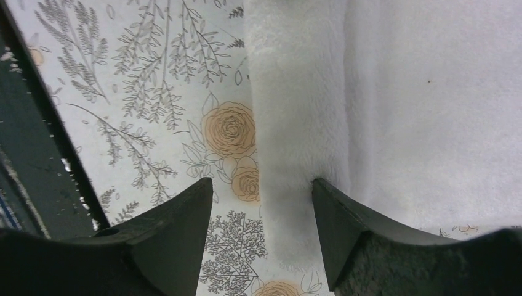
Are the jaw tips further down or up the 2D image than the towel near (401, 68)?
down

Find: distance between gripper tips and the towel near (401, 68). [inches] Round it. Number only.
4

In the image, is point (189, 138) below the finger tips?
no

